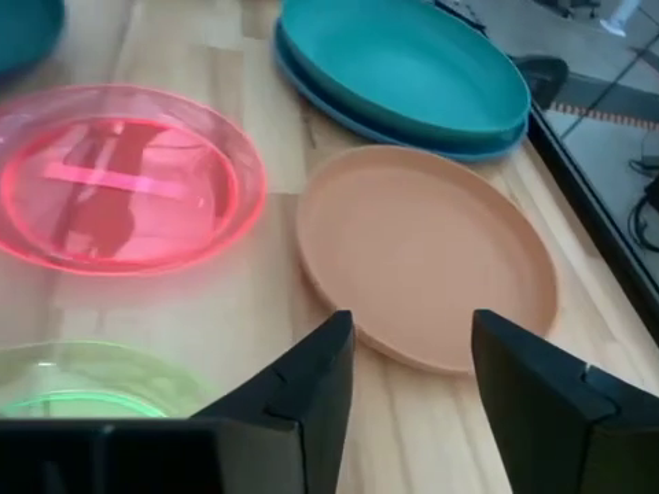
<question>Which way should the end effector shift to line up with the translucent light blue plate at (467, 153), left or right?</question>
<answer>Right</answer>
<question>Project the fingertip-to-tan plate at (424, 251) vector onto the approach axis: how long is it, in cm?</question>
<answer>Approximately 19.9 cm</answer>
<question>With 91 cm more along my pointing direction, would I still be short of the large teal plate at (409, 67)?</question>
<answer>No</answer>
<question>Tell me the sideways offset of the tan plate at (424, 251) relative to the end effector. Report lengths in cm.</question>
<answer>Right: 2.2 cm</answer>
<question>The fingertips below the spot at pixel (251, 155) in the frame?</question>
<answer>Yes</answer>
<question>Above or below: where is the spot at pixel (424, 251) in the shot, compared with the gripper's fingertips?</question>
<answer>Above</answer>
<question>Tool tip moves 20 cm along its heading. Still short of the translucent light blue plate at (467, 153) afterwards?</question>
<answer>Yes</answer>
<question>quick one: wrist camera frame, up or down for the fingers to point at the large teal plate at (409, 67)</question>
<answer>Up</answer>
